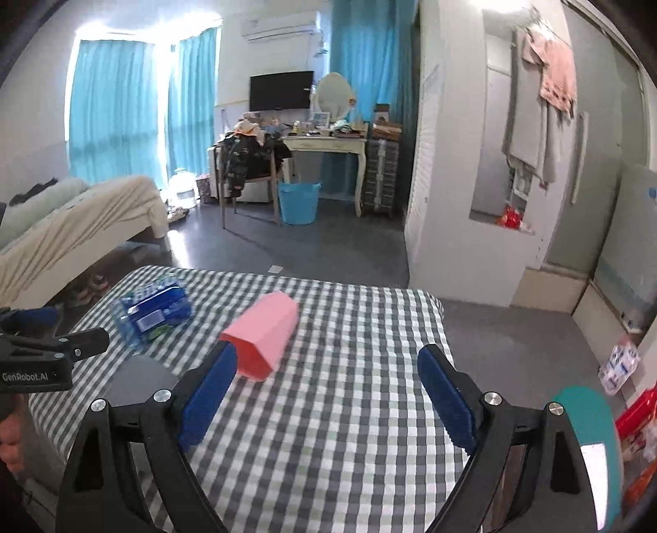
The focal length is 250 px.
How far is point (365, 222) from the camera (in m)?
2.15
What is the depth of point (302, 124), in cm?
216.0
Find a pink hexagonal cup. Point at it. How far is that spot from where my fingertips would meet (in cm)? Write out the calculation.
Where the fingertips would meet: pixel (330, 345), depth ~ 12.9 cm
Pink hexagonal cup: pixel (261, 333), depth ~ 23.3 cm
Ahead = object depth - fingertip depth = 23.3 - 12.9 = 10.4 cm
Right of the fingertips ~ -6.6 cm
Down from the fingertips ~ 1.9 cm
Total distance = sqrt(ahead**2 + right**2 + down**2) = sqrt(10.4**2 + (-6.6)**2 + 1.9**2) = 12.5 cm
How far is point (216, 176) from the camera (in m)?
2.42
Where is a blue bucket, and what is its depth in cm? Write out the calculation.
Position in the image: (297, 199)
Opposite edges: (280, 204), (317, 204)
Size in pixels = 317 - 280 = 37 px
Physical size ~ 29.6 cm
Distance = focal length * physical size / size in pixels = 250 * 29.6 / 37 = 200.0 cm
